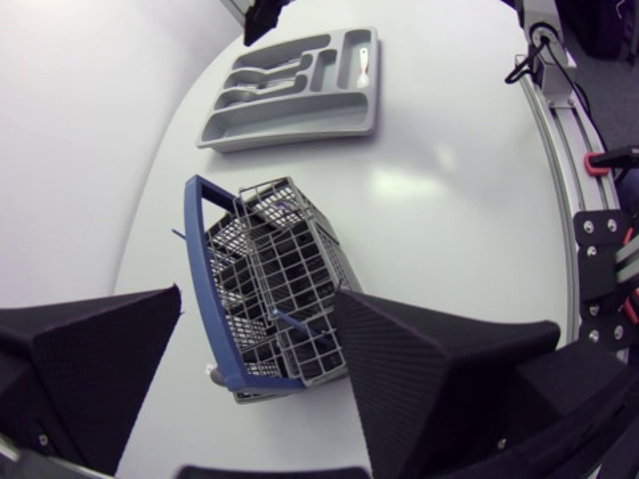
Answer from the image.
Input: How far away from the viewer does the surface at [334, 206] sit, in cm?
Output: About 45 centimetres.
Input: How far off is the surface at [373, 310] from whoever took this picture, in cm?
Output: Looks like 7 centimetres.
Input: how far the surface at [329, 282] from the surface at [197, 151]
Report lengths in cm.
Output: The distance is about 53 centimetres.
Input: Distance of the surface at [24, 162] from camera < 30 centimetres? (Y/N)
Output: N
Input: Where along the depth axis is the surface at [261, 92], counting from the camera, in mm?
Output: The surface at [261, 92] sits about 578 millimetres away.
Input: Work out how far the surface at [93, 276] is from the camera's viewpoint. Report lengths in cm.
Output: I'd estimate 58 centimetres.
